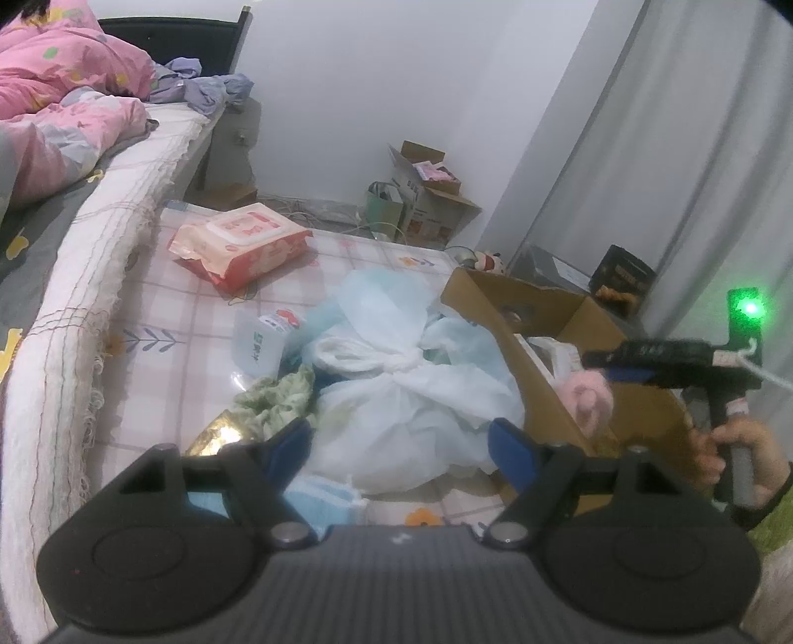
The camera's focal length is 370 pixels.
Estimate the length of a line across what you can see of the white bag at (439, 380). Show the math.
True span ≈ 15.0 cm
Endpoints: (337, 383), (513, 378)
Span in pixels = √((513 − 337)² + (383 − 378)²) = 176 px
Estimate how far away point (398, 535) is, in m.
0.059
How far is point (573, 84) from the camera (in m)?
1.265
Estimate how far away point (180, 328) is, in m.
0.347
